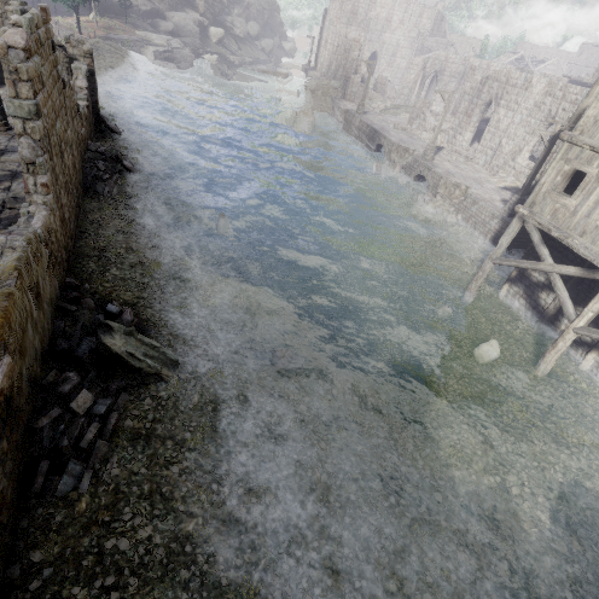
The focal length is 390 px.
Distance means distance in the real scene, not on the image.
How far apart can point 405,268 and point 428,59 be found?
141ft

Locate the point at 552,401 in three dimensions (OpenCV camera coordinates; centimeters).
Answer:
(916, 377, 1449)

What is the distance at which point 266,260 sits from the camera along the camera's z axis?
62.8 feet

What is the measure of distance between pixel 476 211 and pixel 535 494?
63.3ft

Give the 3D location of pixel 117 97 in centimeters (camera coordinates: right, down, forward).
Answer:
(-1691, -1856, 3616)

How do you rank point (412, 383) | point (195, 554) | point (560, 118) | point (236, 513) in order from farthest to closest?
point (560, 118) → point (412, 383) → point (236, 513) → point (195, 554)

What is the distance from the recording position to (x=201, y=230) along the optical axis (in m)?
20.1

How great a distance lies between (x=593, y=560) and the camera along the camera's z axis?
9747 mm

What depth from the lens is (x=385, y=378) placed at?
45.4 ft

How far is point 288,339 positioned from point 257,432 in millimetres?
4579

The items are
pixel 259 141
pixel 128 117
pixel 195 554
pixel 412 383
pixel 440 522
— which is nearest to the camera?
pixel 195 554

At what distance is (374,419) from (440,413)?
246 centimetres

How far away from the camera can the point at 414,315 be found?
694 inches

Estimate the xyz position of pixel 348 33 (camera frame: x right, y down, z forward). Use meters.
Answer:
(6.49, -36.65, 57.23)

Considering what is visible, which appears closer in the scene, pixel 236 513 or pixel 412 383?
pixel 236 513

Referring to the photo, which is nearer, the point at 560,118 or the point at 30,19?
the point at 30,19

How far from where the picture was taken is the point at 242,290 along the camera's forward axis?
1641 centimetres

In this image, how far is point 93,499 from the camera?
7.36 m

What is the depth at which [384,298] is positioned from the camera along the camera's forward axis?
18.3 meters

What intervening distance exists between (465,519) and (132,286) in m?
12.8

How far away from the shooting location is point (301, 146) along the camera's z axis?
37166mm

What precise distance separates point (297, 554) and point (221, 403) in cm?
437

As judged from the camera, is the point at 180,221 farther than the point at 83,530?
Yes
